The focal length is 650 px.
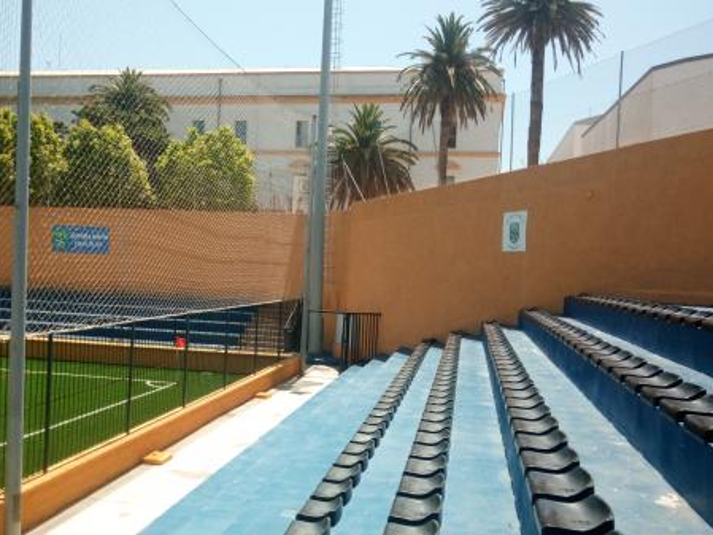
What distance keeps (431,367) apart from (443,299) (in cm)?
337

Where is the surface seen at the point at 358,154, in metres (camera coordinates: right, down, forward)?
(0.05, -5.31, 30.75)

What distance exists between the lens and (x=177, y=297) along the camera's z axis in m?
15.3

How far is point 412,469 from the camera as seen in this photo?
347cm

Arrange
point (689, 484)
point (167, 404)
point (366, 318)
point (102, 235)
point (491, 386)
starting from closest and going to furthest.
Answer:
point (689, 484) → point (491, 386) → point (167, 404) → point (102, 235) → point (366, 318)

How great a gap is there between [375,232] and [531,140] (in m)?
3.84

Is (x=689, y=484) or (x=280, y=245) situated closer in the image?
(x=689, y=484)

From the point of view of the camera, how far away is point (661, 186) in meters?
8.33

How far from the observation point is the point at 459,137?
4101cm

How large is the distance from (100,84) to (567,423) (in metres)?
6.58

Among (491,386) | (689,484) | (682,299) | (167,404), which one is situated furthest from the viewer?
(167,404)

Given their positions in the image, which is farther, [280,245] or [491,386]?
[280,245]

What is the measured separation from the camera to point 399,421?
549 centimetres

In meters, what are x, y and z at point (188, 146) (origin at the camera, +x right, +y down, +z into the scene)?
(-2.71, -1.94, 10.33)

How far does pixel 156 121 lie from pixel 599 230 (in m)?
6.35

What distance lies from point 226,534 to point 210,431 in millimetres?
5547

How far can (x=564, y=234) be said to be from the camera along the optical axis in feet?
31.5

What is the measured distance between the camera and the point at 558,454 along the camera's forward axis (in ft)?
9.95

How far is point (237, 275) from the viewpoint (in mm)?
15306

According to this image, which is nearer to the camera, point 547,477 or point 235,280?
point 547,477

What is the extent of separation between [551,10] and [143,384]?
62.9ft

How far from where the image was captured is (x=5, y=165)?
928 centimetres

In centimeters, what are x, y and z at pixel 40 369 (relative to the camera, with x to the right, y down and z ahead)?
(-656, 211, 1317)
